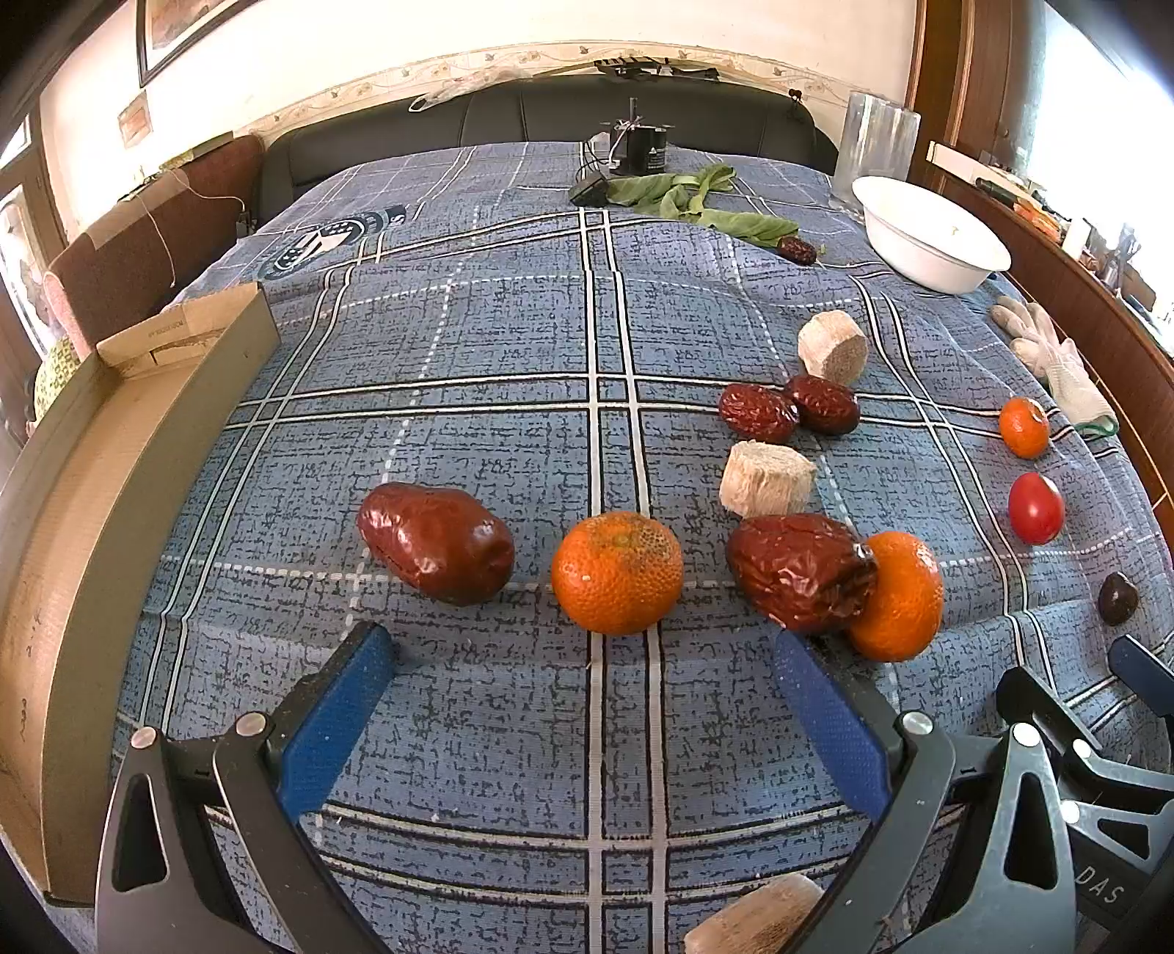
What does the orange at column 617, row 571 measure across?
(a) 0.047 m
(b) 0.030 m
b
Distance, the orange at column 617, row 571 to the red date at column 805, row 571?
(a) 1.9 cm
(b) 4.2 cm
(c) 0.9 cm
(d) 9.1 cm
b
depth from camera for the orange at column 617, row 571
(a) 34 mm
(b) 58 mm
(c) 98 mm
c
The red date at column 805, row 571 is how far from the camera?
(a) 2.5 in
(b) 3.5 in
b
